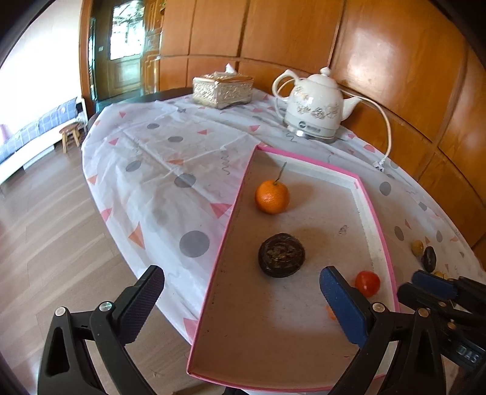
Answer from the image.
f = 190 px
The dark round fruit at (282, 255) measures 1.7 inches across.
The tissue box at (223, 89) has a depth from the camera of 17.9 inches.
